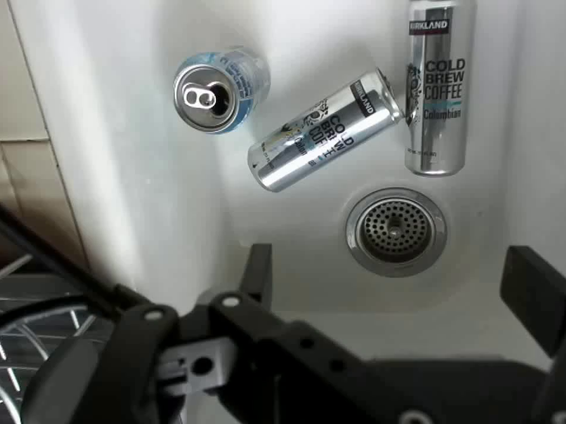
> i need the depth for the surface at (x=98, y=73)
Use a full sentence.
Seen from the camera, the surface at (x=98, y=73) lies at a depth of 0.294 m.
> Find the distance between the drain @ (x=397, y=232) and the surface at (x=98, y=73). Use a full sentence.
Going straight from the drain @ (x=397, y=232) to the surface at (x=98, y=73) covers 0.349 m.
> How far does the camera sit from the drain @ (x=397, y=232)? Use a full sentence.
The drain @ (x=397, y=232) is at a depth of 0.501 m.
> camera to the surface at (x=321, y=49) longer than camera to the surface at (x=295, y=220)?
No
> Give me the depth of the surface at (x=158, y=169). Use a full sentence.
The surface at (x=158, y=169) lies at roughly 0.369 m from the camera.
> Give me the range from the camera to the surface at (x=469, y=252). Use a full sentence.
Along the camera's viewing axis, the surface at (x=469, y=252) is 0.484 m out.
